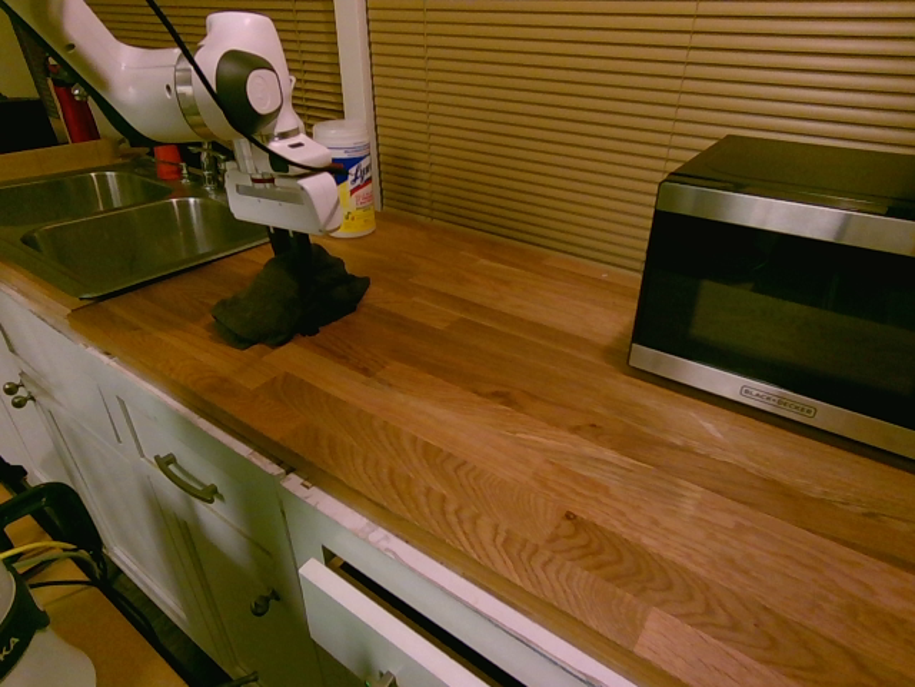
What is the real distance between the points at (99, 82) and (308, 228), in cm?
25.5
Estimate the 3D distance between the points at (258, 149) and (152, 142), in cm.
11.3
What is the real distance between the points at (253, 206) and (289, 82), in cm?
17.4
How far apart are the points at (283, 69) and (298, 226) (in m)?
0.184
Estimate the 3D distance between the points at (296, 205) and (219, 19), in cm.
21.1
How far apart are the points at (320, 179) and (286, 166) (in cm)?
4.2
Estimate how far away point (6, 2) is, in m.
0.469
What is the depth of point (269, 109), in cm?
61.9
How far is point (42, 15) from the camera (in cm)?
47.8
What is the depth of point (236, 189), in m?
0.779
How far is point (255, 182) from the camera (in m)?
0.725
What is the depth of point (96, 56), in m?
0.546
